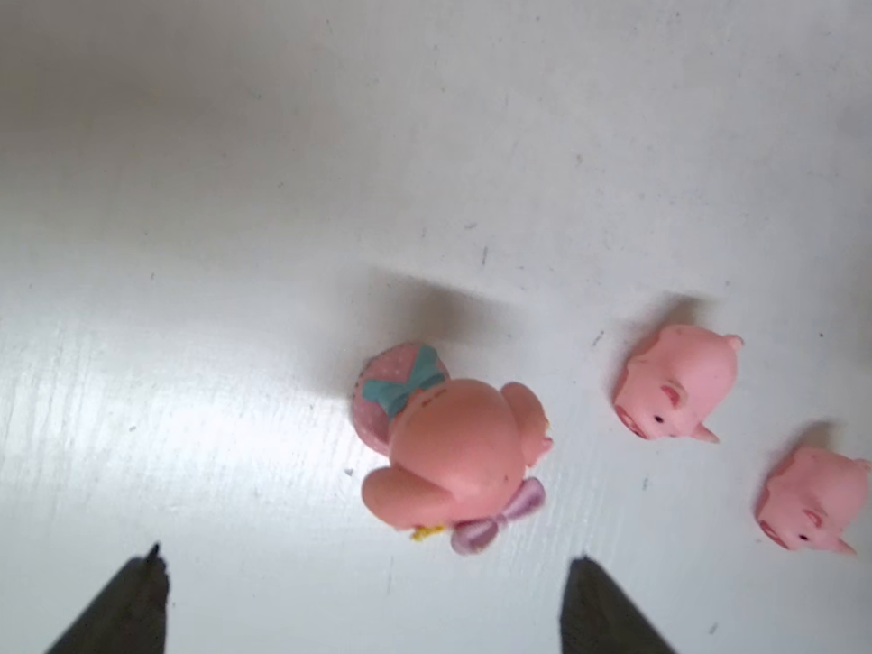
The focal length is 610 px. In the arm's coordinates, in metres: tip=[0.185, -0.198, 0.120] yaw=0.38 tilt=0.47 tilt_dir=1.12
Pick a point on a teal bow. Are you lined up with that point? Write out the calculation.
Teal bow: pixel (388, 393)
Where the gripper would land: (246, 367)
Offset right in the image ≈ 0.042 m
Offset up in the image ≈ -0.009 m
Image right, in the arm's axes = (cos(yaw), sin(yaw)) = (cos(0.38), sin(0.38)) = (0.929, 0.371)
Image up, in the arm's axes = (-sin(yaw), cos(yaw)) = (-0.371, 0.929)
Move = offset right · image right + offset up · image up = 0.042 · (0.929, 0.371) + (-0.009) · (-0.371, 0.929) = (0.042, 0.007) m
Goal = tip + move = (0.185, -0.198) + (0.042, 0.007) = (0.227, -0.191) m
Length of the move = √(0.042² + 0.007²) = 0.043 m
Lined up (within 0.02 m)? 0.043 ≥ 0.02, so no
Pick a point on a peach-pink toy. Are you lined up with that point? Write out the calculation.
Peach-pink toy: pixel (676, 382)
Where the gripper would land: (246, 367)
Offset right in the image ≈ 0.149 m
Offset up in the image ≈ -0.015 m
Image right, in the arm's axes = (cos(yaw), sin(yaw)) = (cos(0.38), sin(0.38)) = (0.929, 0.371)
Image up, in the arm's axes = (-sin(yaw), cos(yaw)) = (-0.371, 0.929)
Move = offset right · image right + offset up · image up = 0.149 · (0.929, 0.371) + (-0.015) · (-0.371, 0.929) = (0.144, 0.041) m
Goal = tip + move = (0.185, -0.198) + (0.144, 0.041) = (0.329, -0.157) m
Length of the move = √(0.144² + 0.041²) = 0.150 m
Lined up (within 0.02 m)? 0.150 ≥ 0.02, so no
